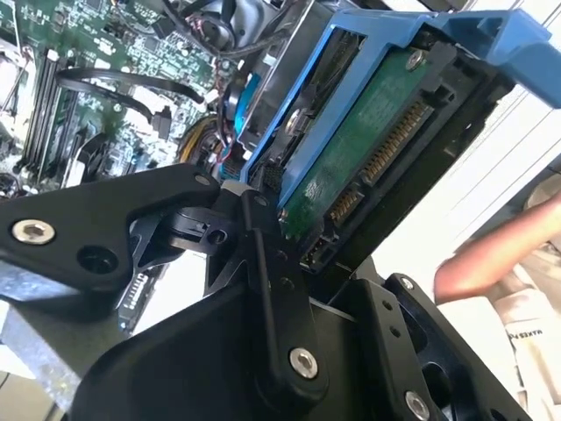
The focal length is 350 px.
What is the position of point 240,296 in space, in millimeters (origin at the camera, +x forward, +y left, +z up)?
(81, 9, -20)

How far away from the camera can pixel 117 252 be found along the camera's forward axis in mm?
69

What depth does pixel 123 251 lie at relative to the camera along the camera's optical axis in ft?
0.230

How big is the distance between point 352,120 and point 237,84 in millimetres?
177

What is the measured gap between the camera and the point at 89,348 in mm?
61

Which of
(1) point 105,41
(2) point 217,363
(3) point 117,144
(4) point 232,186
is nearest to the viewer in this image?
(2) point 217,363

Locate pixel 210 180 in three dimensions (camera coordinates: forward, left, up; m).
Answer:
(0.111, 0.022, 0.009)

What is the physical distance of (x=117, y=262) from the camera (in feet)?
0.221

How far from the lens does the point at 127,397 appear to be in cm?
5.2

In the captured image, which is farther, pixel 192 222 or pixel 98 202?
pixel 192 222

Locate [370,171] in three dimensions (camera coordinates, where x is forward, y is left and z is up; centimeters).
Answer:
(9.9, -2.6, 1.1)

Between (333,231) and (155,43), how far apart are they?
0.321 metres

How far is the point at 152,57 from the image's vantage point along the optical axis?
347mm

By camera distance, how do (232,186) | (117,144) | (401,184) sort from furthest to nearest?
(117,144) > (232,186) > (401,184)

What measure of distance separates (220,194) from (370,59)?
0.222ft

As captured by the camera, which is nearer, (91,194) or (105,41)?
(91,194)

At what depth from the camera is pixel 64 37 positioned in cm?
33.7

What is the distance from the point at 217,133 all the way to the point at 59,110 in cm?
17.1

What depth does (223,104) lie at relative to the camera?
0.299 metres

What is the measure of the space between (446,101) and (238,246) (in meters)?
0.065

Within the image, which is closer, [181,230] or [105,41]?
[181,230]

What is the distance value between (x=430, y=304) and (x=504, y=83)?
6.7 cm

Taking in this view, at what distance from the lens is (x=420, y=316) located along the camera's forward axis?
4.17 inches
